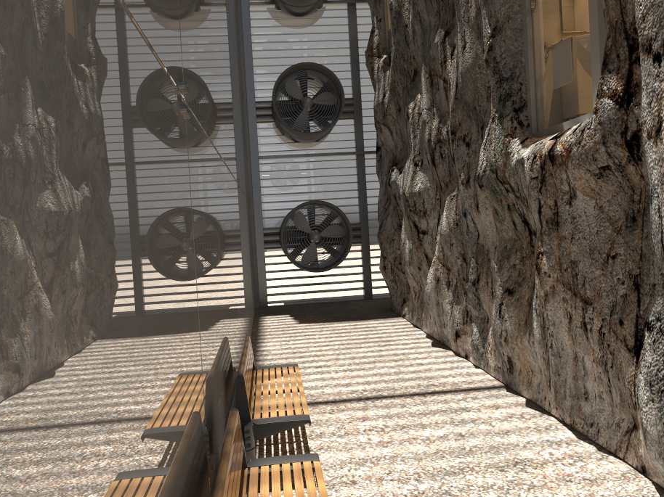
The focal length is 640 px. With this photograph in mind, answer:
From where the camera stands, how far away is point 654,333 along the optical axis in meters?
4.15

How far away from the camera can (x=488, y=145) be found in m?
6.65

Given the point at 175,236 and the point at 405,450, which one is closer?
the point at 175,236

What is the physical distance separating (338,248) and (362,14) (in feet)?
18.9

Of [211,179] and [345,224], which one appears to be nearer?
[211,179]

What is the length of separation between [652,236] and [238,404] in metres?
3.08

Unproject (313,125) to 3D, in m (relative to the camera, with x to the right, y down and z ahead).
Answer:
(-0.42, -2.79, 14.53)

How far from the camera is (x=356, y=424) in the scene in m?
5.96

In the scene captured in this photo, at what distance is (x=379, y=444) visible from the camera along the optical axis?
5.40 m

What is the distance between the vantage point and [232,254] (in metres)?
6.64

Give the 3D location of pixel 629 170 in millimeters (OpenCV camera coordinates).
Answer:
(2085, -545, 4487)

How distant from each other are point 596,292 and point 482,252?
2884 mm

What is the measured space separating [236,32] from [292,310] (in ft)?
19.8

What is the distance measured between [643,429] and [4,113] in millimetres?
4318

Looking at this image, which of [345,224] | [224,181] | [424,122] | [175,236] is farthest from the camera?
[345,224]

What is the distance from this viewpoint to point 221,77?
22.1 ft

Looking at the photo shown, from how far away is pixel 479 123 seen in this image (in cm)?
748

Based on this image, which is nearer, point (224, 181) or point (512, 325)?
point (224, 181)

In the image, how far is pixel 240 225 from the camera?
365 inches

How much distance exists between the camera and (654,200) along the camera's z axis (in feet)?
13.1

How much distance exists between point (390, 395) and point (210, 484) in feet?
12.4

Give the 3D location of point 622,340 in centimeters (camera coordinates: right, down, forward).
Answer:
(208, 66, 459)

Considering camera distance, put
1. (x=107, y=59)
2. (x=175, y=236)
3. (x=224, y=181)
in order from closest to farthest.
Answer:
1. (x=107, y=59)
2. (x=175, y=236)
3. (x=224, y=181)
